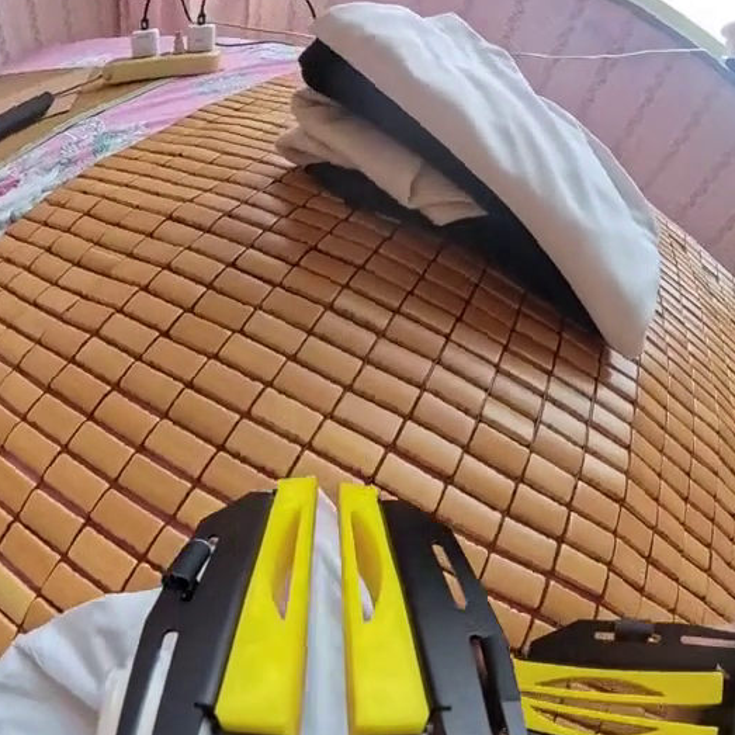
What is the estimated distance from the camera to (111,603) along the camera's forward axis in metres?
0.121

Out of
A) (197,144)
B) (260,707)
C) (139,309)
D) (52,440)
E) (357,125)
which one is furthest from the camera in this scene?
(197,144)

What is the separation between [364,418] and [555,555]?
0.142 meters

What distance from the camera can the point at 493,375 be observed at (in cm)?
26.8

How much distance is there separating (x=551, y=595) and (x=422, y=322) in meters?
0.195

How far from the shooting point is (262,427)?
0.691 ft

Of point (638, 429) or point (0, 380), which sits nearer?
point (0, 380)

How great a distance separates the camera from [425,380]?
25.3cm

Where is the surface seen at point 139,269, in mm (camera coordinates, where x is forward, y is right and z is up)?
(263, -162, 81)

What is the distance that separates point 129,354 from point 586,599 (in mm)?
320

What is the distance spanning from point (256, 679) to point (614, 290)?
1.072 feet

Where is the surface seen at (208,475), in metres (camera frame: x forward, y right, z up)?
(0.189, -0.083, -0.053)

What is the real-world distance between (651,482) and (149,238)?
1.406 ft

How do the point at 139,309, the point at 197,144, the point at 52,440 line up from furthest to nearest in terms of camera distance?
the point at 197,144, the point at 139,309, the point at 52,440

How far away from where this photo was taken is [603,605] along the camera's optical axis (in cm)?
18.9

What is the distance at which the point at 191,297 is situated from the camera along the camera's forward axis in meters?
0.254

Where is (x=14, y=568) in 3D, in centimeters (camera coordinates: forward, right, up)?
(13.4, -18.5, -9.1)

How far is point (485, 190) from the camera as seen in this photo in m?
0.283

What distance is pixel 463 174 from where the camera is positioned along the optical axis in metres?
0.283

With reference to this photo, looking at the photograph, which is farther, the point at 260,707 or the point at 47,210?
the point at 47,210

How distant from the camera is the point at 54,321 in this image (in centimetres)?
22.6

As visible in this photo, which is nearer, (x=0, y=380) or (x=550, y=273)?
(x=0, y=380)

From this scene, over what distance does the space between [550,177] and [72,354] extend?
344mm
